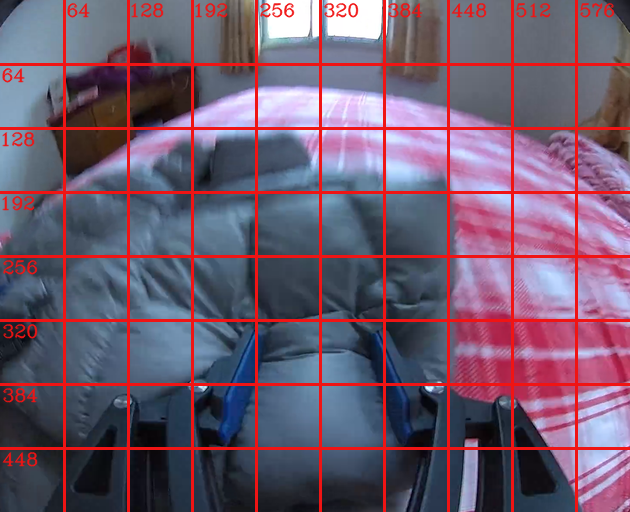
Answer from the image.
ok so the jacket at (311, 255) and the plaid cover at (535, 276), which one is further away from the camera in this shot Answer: The plaid cover.
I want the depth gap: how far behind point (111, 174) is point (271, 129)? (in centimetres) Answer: Roughly 23.9 cm.
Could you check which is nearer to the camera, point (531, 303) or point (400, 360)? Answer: Point (400, 360).
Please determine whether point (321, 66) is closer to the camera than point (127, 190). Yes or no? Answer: No.
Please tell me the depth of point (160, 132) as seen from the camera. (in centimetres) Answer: Roughly 56.9 cm.
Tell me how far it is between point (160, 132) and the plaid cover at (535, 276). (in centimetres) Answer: Roughly 81.8 cm.
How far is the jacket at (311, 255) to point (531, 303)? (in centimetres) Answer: Roughly 19.6 cm.
